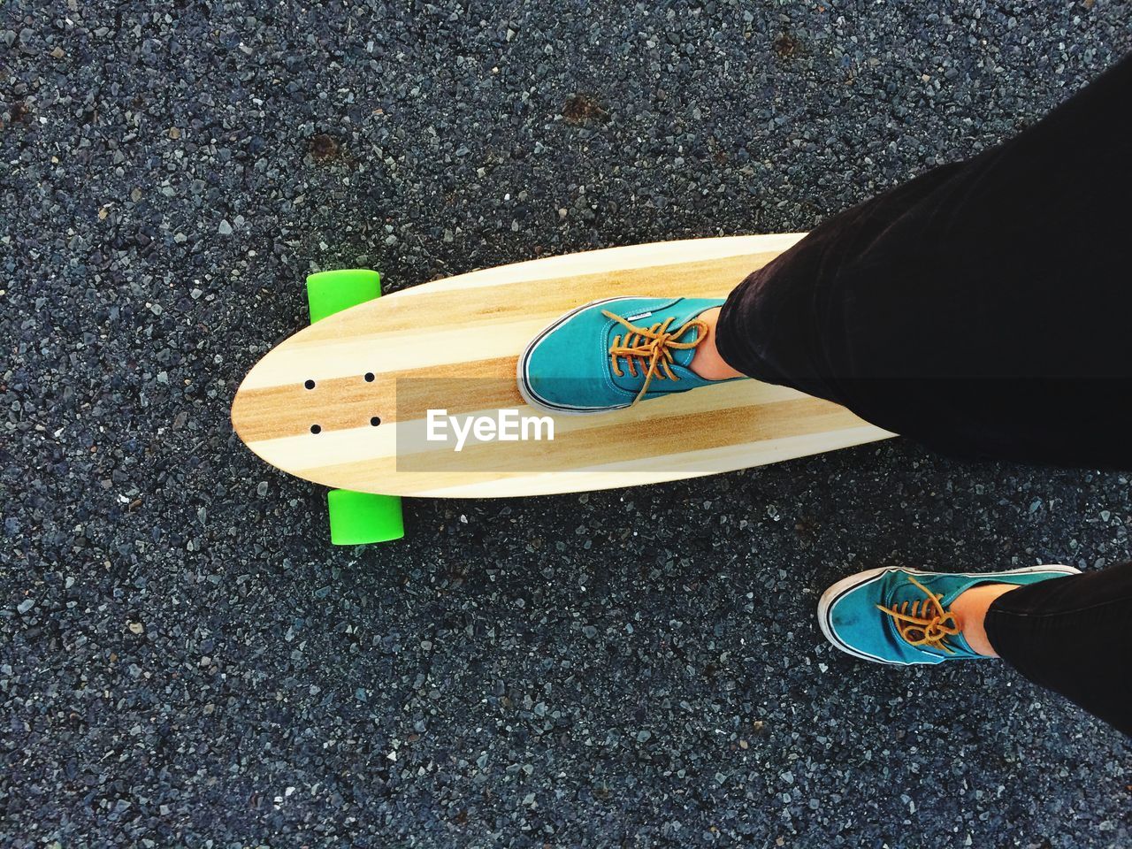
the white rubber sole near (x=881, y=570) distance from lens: 90.6cm
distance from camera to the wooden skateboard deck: 84.1cm
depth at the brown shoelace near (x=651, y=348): 78.2cm
